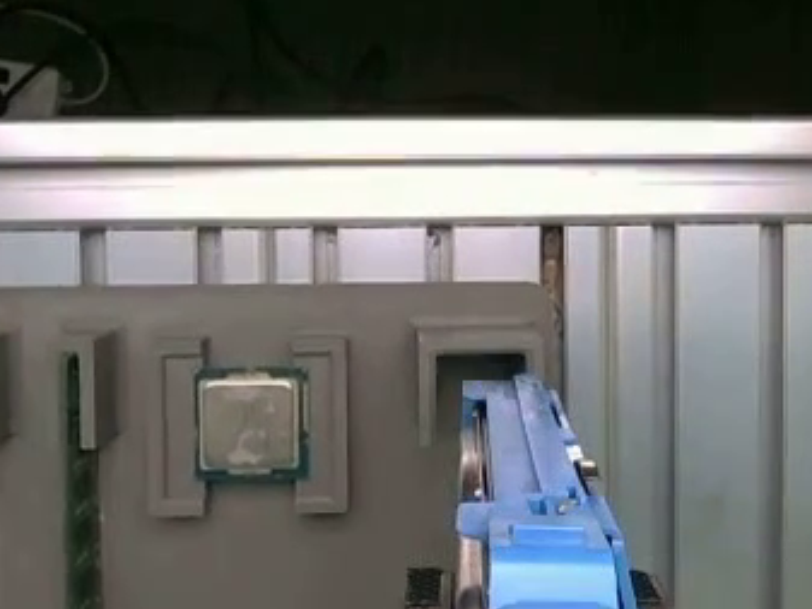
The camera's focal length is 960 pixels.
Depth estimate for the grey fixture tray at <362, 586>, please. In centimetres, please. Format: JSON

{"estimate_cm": 32.5}

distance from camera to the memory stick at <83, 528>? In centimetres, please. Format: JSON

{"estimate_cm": 30.4}

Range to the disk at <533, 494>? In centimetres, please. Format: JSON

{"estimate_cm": 15.3}

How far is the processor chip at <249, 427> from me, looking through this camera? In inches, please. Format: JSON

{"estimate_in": 12.2}

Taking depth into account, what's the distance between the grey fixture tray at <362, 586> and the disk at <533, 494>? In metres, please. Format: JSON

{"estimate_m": 0.195}

